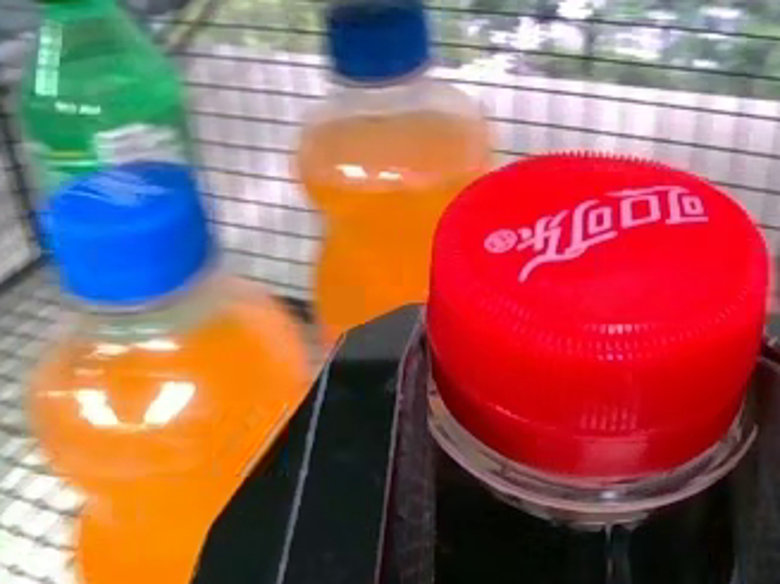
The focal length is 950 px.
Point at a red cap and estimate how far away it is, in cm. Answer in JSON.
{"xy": [597, 280], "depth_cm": 7.2}
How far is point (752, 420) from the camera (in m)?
0.081
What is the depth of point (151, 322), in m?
0.174
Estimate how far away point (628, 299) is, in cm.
7.1
